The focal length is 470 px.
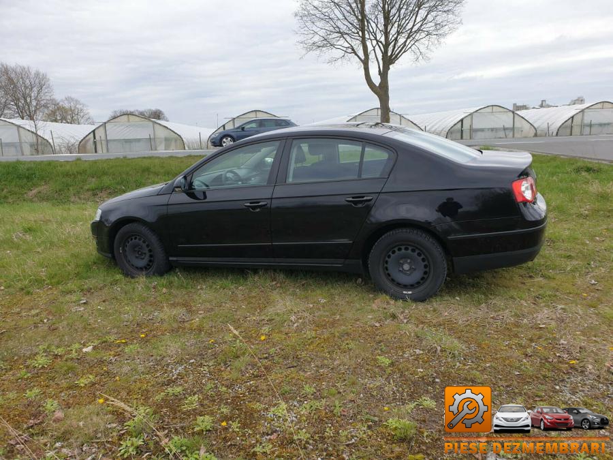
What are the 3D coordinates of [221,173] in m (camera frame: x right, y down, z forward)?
(-0.89, -0.59, 4.89)

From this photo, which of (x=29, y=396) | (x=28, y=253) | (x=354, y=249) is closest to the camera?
(x=29, y=396)

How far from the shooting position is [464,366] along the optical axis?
3.18 metres

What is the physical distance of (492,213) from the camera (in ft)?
13.0

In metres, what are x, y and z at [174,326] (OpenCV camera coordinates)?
(-1.16, 0.84, 4.11)

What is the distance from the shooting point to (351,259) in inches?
176

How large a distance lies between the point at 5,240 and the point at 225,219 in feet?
15.1

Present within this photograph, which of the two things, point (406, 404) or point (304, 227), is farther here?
point (304, 227)

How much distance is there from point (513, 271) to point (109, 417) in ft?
13.4

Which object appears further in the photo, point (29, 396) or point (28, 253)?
point (28, 253)

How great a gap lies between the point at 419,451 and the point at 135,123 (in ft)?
106

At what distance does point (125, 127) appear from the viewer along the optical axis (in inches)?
1216

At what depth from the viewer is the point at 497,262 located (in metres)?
4.06

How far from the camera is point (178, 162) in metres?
14.0

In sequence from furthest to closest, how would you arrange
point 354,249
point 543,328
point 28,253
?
point 28,253, point 354,249, point 543,328

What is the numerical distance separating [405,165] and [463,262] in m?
1.00

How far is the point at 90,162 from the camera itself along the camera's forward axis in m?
14.1

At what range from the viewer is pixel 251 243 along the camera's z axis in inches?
188

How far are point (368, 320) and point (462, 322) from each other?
0.77 meters

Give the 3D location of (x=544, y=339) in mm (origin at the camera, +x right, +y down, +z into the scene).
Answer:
(1776, 818, 3498)

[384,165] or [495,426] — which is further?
[384,165]

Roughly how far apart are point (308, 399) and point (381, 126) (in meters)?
3.10

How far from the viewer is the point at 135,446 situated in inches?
101
